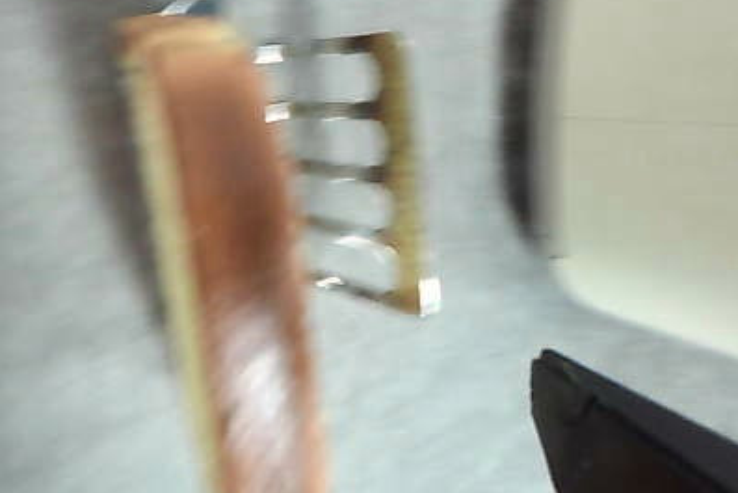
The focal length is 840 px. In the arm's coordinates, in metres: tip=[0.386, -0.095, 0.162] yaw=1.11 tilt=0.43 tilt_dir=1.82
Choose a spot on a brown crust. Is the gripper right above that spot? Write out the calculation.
Brown crust: at (233, 177)
Where the gripper would land: (237, 397)
Error right in the picture ≈ 0.000 m
Error up in the picture ≈ 0.034 m
Picture right, in the arm's axes = (cos(yaw), sin(yaw)) = (cos(1.11), sin(1.11)) = (0.445, 0.896)
Picture up, in the arm's axes = (-sin(yaw), cos(yaw)) = (-0.896, 0.445)
Move = error right × picture right + error up × picture up = 0.000 × (0.445, 0.896) + 0.034 × (-0.896, 0.445) = (-0.030, 0.015) m
New position = tip + move = (0.386, -0.095) + (-0.030, 0.015) = (0.356, -0.080) m
Length of the move = √((-0.030)² + 0.015²) = 0.034 m
Lined up (within 0.02 m)? 0.034 ≥ 0.02, so no
